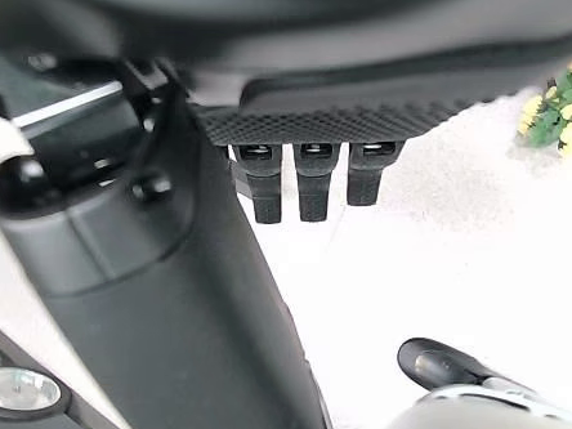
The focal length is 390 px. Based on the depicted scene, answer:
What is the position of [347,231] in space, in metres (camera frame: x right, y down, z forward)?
(0.098, 0.028, 0.632)

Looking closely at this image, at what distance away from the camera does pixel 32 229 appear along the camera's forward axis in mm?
56

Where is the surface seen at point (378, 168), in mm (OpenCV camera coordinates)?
(32, -16, 140)

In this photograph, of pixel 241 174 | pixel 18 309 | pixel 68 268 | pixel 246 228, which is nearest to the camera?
pixel 68 268

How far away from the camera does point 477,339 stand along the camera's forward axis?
1.750 ft

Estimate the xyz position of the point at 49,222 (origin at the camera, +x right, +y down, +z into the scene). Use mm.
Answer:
(-35, 1, 56)

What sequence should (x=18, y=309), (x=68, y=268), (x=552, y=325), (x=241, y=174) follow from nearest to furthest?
(x=68, y=268)
(x=241, y=174)
(x=552, y=325)
(x=18, y=309)

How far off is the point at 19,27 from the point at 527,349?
61.7 cm

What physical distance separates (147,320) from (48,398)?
83.1 centimetres

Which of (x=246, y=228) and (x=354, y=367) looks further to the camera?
(x=354, y=367)

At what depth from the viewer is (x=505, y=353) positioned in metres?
0.519

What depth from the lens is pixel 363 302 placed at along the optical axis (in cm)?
59.5

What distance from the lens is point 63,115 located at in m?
0.059

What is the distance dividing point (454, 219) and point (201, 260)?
1.893 feet

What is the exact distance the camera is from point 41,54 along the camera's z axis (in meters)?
0.052

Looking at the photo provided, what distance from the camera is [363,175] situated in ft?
0.485

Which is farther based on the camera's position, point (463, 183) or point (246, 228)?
point (463, 183)

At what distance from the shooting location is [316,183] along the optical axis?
16.1 centimetres

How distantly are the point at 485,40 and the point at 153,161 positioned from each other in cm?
4.9

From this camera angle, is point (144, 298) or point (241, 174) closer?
point (144, 298)

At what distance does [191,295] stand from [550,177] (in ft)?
2.033

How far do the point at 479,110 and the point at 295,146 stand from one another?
0.575 metres

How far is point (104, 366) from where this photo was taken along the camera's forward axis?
0.224 ft
